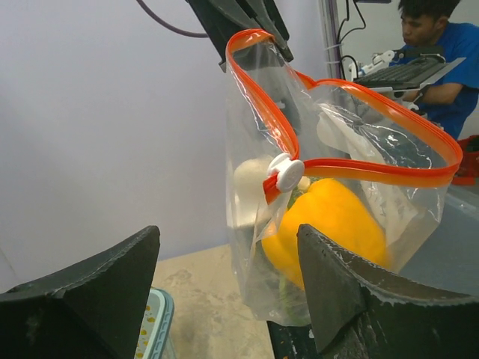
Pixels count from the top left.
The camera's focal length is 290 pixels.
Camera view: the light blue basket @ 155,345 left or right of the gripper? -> left
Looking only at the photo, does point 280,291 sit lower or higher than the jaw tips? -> Lower.
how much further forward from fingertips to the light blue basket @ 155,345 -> 0.5 cm.
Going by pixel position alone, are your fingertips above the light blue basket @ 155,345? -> Yes.
